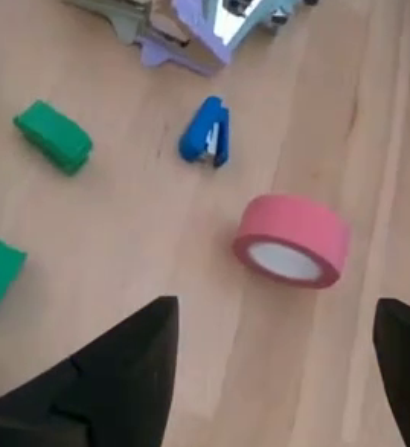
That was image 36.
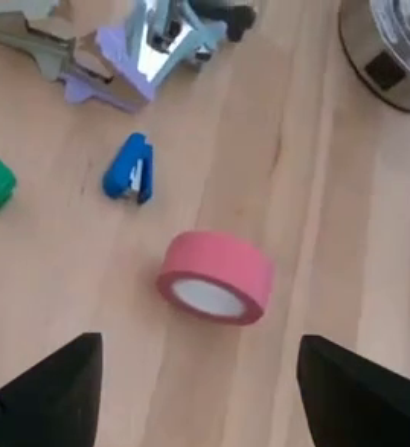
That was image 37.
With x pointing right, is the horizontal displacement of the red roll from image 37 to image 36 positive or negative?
positive

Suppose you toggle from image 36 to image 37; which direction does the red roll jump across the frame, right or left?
left

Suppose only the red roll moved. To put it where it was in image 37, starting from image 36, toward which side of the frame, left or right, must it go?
left

